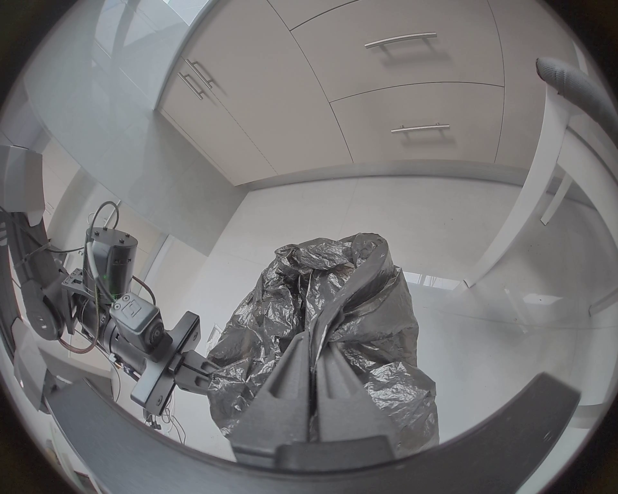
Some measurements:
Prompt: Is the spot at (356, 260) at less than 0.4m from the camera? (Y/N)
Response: Y

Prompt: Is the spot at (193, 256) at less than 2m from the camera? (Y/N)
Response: Y

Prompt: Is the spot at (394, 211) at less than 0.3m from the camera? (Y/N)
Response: N

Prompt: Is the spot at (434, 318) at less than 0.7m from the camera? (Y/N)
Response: Y

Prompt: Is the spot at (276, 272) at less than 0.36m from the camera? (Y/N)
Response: Y

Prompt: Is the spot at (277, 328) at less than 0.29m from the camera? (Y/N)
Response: Y

